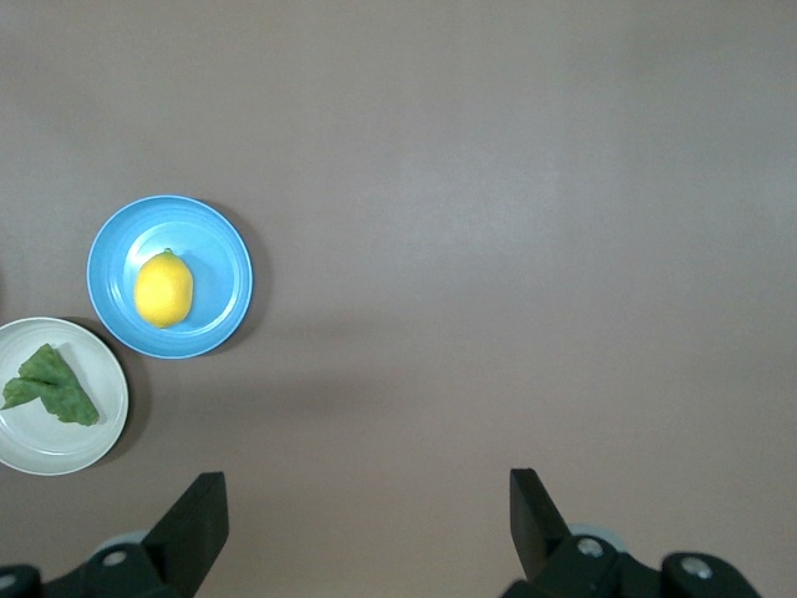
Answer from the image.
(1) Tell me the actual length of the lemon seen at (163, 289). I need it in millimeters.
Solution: About 87 millimeters, I think.
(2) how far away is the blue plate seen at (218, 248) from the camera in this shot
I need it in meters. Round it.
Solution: Around 0.59 meters.
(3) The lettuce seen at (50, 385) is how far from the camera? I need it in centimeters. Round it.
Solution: Close to 59 centimeters.
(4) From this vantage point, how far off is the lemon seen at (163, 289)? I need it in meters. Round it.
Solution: Roughly 0.54 meters from the viewpoint.
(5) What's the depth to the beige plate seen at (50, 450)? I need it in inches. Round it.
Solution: It's 24 inches away.
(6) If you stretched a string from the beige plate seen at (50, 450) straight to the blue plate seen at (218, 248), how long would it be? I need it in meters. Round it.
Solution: Just about 0.33 meters.
